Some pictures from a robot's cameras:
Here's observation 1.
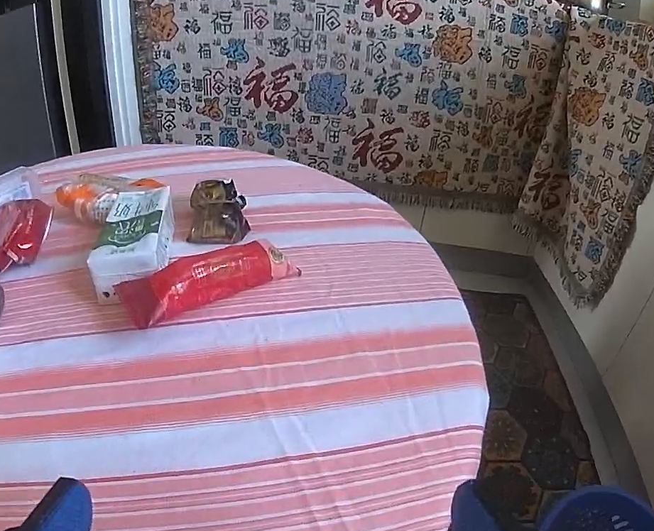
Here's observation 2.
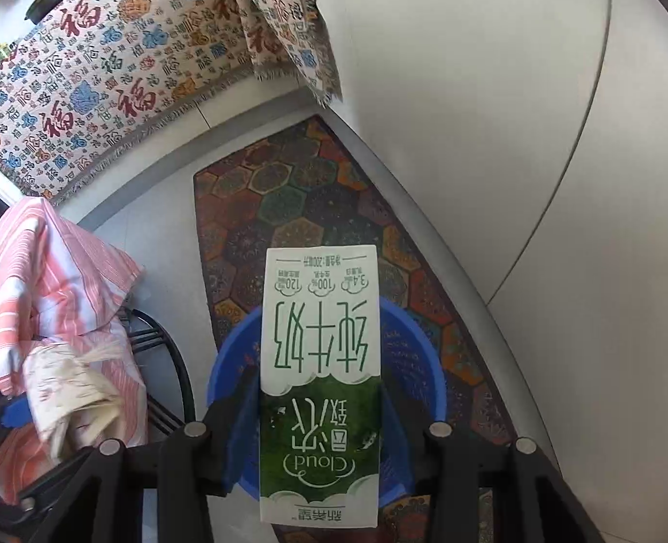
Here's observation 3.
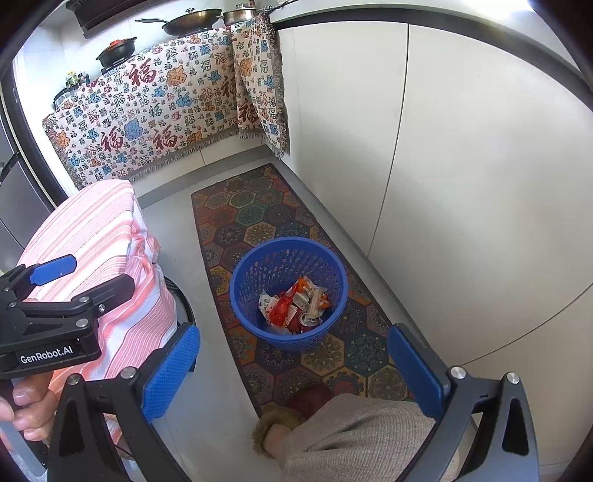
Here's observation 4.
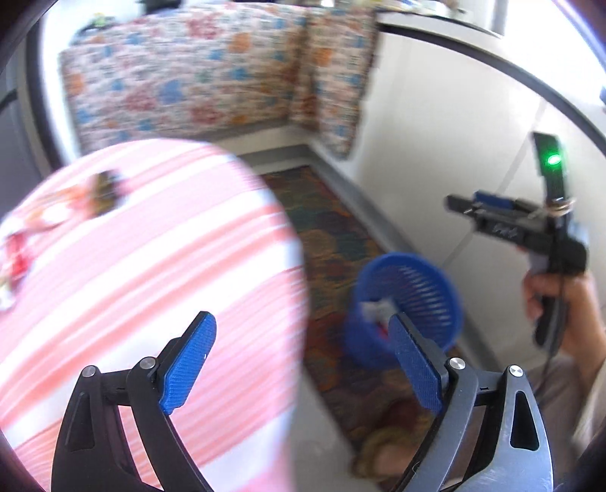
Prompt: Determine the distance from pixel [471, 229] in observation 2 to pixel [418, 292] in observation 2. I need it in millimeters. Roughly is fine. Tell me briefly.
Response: It's about 197 millimetres.

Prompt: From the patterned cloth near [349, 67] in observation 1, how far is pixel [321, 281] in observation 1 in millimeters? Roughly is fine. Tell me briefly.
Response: I get 682 millimetres.

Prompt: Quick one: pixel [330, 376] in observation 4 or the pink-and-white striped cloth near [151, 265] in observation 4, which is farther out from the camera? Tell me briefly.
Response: pixel [330, 376] in observation 4

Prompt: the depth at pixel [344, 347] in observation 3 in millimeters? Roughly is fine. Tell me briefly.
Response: That's 586 millimetres.

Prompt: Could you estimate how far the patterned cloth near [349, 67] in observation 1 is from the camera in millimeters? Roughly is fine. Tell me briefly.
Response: The camera is 838 millimetres from the patterned cloth near [349, 67] in observation 1.

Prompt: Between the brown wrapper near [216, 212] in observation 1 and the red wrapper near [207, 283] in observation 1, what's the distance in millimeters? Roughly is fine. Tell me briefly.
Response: About 108 millimetres.

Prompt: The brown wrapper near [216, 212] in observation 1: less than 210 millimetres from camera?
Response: no

